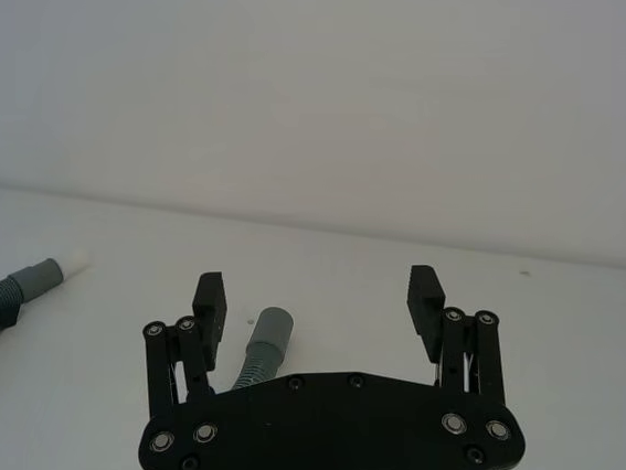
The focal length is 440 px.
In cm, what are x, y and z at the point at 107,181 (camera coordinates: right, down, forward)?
(-23.7, -6.2, 49.0)

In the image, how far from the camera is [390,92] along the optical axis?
38.5 cm

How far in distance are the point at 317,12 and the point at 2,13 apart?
0.304 meters

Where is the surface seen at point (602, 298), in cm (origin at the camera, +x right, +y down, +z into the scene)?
(25.9, 5.7, 39.4)

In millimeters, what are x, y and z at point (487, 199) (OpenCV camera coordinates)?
(173, -36, 434)

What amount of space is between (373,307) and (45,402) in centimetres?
25.3

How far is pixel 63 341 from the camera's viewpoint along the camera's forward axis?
0.307m

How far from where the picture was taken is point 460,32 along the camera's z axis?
348 mm

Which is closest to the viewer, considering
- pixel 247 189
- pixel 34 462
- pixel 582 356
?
pixel 34 462

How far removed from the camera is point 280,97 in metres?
0.401

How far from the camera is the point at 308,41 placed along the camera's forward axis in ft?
1.210

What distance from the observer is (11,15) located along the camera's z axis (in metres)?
0.398

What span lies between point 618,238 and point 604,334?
4.62 inches

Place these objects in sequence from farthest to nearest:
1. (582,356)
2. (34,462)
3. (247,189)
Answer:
(247,189) → (582,356) → (34,462)

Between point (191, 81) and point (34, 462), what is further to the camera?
point (191, 81)

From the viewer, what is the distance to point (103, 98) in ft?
1.415

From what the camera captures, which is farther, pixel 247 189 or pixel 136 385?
pixel 247 189

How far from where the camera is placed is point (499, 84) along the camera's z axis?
373 millimetres

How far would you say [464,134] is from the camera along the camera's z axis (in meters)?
0.405

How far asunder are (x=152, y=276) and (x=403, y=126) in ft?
0.872

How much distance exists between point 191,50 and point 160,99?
63mm

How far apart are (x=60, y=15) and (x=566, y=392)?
523 millimetres

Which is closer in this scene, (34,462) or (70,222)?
(34,462)
